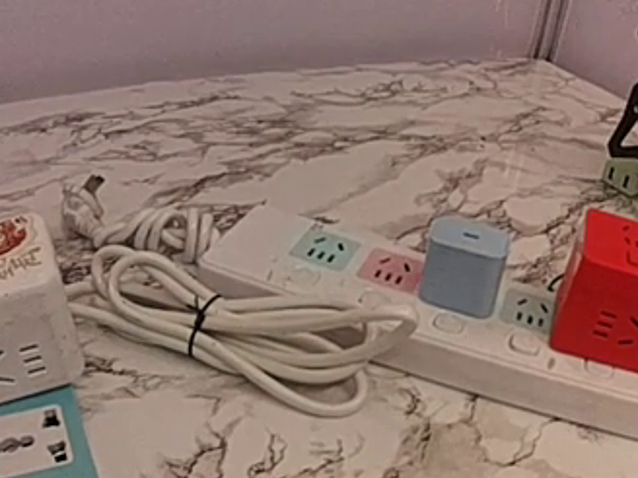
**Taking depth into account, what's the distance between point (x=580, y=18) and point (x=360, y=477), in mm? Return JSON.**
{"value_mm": 871}

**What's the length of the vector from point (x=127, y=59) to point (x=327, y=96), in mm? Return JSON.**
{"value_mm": 225}

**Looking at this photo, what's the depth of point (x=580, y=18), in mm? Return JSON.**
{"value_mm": 924}

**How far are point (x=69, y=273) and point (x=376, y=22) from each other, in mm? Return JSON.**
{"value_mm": 567}

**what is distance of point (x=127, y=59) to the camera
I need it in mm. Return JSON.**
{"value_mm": 684}

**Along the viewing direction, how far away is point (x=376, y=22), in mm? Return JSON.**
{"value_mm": 819}

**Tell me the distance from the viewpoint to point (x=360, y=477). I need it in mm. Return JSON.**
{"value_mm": 287}

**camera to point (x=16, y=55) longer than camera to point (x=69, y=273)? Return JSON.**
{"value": true}

